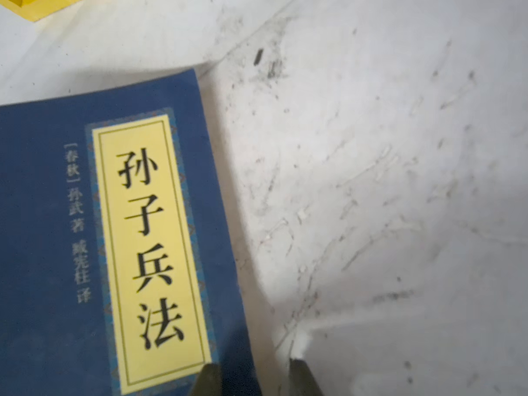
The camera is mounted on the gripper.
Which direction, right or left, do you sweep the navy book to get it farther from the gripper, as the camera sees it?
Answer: left
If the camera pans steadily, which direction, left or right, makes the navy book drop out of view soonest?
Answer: right
